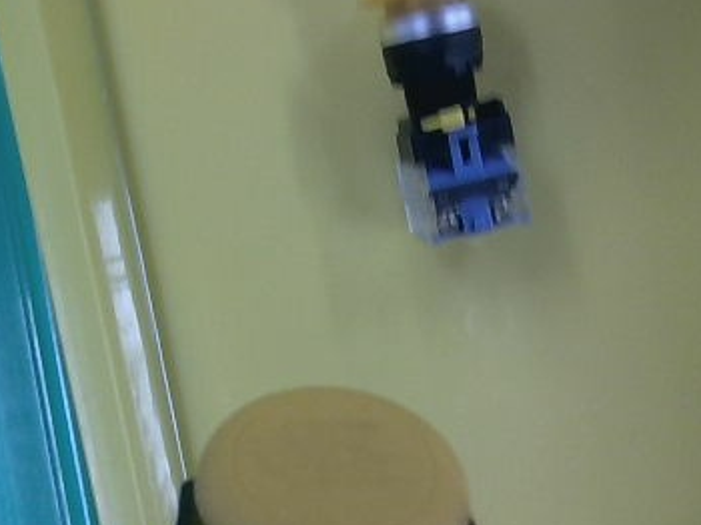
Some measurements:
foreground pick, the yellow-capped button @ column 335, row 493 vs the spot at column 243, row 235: The yellow-capped button @ column 335, row 493.
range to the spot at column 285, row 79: 28.9 cm.
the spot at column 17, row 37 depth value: 24.7 cm.
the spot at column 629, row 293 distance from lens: 31.5 cm.
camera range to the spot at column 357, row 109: 29.4 cm.
